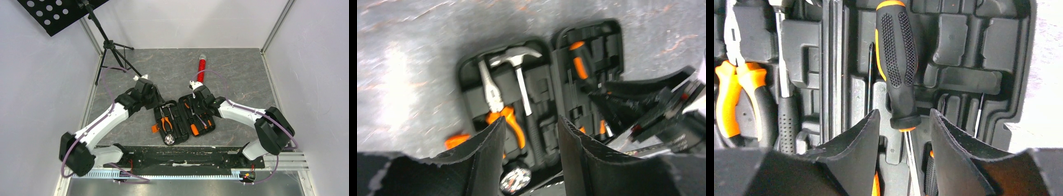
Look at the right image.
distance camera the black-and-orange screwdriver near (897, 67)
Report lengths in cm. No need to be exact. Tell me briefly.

Roughly 14 centimeters from the viewpoint.

